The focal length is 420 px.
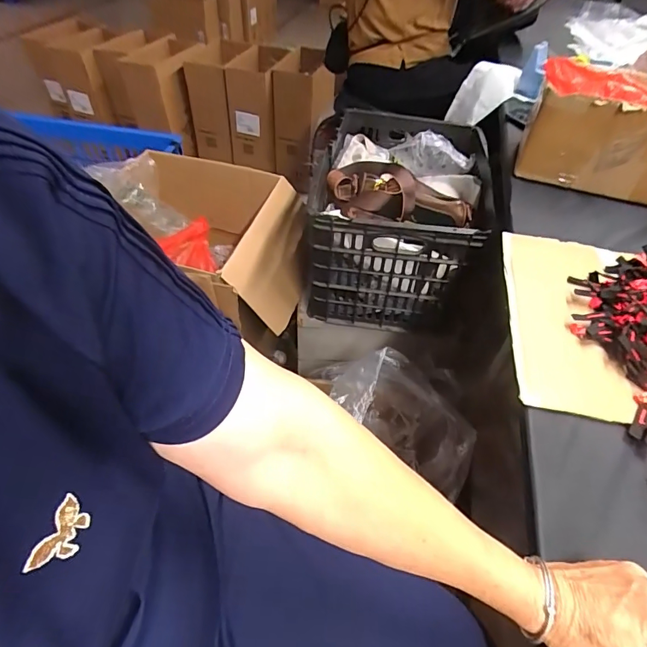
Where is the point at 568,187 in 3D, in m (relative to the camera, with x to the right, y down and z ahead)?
(0.430, -0.238, 0.739)

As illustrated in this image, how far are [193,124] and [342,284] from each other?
1.361m

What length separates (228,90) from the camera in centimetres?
172.9

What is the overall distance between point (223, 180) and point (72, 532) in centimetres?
103.0

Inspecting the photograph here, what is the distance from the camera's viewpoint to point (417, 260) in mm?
787

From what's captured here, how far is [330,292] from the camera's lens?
0.878 metres

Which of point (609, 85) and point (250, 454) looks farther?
point (609, 85)

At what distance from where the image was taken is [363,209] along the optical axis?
30.95 inches

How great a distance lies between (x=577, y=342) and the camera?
50.9 centimetres

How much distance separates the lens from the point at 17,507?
0.526ft

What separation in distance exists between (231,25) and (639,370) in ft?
8.148

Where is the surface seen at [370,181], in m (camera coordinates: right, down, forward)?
(0.089, -0.267, 0.794)

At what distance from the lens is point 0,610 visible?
0.162m

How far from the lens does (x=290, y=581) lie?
15.19 inches

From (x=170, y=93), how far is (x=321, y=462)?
6.092 feet

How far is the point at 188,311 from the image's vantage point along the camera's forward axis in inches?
8.73

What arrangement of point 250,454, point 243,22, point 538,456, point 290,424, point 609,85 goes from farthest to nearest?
point 243,22, point 609,85, point 538,456, point 290,424, point 250,454

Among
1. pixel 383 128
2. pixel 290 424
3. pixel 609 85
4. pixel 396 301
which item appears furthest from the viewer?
pixel 383 128

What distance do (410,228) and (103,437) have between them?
0.636 m

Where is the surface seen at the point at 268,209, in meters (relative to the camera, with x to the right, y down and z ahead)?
(-0.134, -0.276, 1.020)

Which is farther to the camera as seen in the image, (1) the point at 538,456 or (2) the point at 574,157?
(2) the point at 574,157

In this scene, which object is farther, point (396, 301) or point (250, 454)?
point (396, 301)

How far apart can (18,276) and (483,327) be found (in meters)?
0.871
